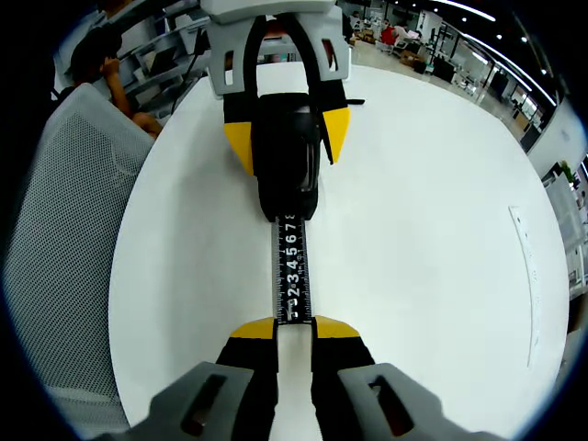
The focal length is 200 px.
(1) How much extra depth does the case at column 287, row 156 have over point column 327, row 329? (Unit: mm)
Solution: by 26 mm
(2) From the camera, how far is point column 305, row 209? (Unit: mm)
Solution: Close to 146 mm.
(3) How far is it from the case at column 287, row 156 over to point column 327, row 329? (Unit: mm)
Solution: That's roughly 100 mm.
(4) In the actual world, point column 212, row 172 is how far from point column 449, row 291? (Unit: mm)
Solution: ~268 mm
